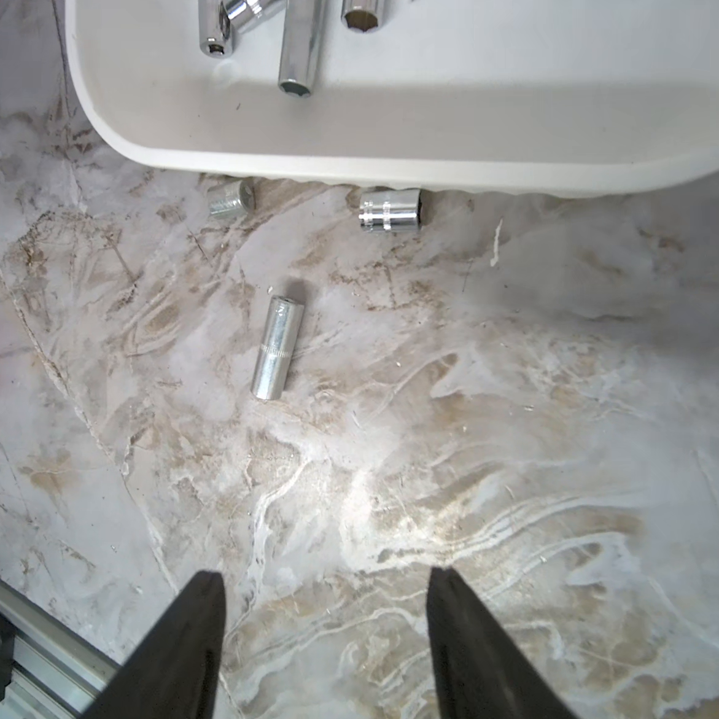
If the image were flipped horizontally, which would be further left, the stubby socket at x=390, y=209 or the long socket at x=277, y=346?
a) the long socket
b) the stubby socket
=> b
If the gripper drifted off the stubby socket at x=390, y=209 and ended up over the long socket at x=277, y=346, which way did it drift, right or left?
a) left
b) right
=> a
